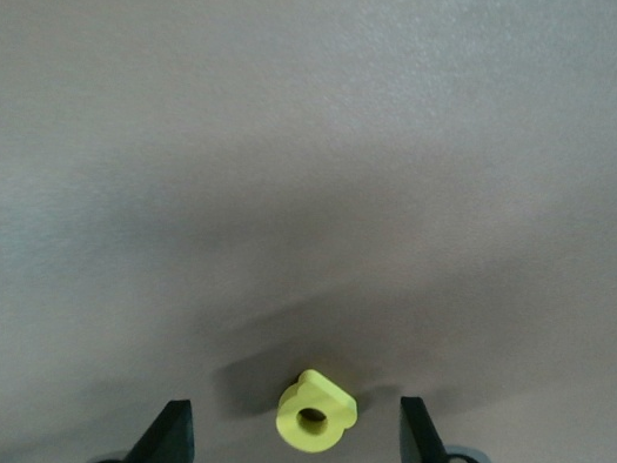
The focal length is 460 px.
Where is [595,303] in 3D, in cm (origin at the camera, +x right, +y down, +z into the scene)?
(9.8, 2.5, 15.0)

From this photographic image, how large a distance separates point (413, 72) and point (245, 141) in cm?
5.5

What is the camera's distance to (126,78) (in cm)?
14.2

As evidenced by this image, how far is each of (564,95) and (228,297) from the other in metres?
0.125

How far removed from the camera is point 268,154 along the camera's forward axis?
144 millimetres

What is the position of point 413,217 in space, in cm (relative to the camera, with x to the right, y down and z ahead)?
(3.4, -0.4, 14.7)

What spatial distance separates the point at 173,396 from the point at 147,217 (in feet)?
0.217

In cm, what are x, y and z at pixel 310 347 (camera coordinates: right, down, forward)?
(0.1, 4.1, 15.8)

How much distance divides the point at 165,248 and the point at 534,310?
0.415 feet

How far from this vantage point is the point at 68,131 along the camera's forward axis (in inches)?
5.75

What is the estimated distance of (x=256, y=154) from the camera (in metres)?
0.145

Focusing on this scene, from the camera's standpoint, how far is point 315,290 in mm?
154

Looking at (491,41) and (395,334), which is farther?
(395,334)

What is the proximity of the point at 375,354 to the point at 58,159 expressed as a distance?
0.123 meters

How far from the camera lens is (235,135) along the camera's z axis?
0.472 feet

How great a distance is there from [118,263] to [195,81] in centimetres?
6.5

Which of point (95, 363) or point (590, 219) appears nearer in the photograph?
point (590, 219)

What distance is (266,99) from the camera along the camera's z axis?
0.141m

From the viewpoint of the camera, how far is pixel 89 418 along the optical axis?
0.169m

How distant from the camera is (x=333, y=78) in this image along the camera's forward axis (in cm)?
13.8
